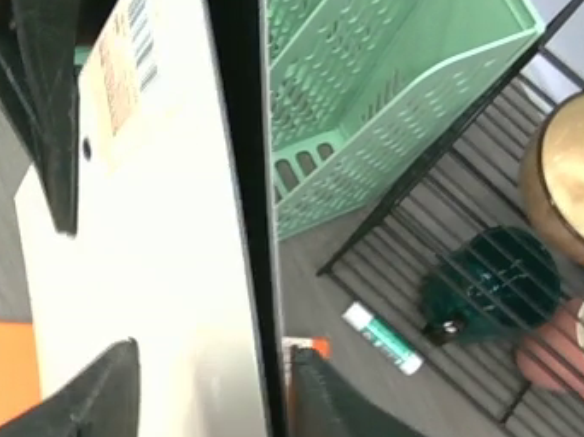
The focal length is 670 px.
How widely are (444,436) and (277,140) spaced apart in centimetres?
30.8

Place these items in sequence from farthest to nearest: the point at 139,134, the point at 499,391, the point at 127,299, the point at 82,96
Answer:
the point at 499,391 > the point at 82,96 > the point at 127,299 > the point at 139,134

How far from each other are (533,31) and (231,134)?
0.309 metres

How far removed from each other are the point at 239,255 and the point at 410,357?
486 millimetres

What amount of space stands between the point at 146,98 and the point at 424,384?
49.7 cm

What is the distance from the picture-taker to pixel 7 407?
0.493 m

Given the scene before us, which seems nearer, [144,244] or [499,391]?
[144,244]

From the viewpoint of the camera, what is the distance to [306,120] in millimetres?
611

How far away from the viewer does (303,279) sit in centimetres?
61.8

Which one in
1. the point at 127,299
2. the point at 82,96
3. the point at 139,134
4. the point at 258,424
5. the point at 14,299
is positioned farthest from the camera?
the point at 14,299

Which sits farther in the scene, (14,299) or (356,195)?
(356,195)

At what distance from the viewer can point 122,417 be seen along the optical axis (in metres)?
0.117

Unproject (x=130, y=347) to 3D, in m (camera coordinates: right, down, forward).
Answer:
(-0.034, 0.027, 0.137)

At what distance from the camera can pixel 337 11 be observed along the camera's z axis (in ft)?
1.484

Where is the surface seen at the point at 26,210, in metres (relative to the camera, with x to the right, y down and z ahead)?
(-0.135, -0.004, 0.329)

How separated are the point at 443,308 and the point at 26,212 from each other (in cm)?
37.6

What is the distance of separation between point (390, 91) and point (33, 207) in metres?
0.344

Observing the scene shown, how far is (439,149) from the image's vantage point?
532 mm

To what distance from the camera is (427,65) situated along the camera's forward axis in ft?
1.683

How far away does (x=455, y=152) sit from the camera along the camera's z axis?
2.255 ft

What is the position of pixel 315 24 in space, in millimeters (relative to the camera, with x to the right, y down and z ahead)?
(14, -126, 453)

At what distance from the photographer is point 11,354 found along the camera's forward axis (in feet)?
1.661

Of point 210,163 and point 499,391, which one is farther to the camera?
point 499,391
